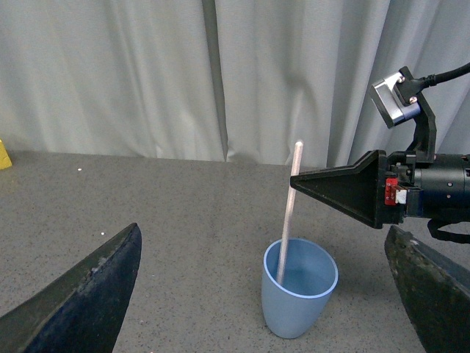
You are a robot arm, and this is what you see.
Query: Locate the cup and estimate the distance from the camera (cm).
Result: column 297, row 298, 28.4 centimetres
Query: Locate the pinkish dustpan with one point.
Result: Not in the image.
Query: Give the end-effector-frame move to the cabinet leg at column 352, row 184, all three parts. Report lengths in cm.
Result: Not in frame.
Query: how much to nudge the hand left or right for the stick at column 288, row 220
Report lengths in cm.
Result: 4.6 right
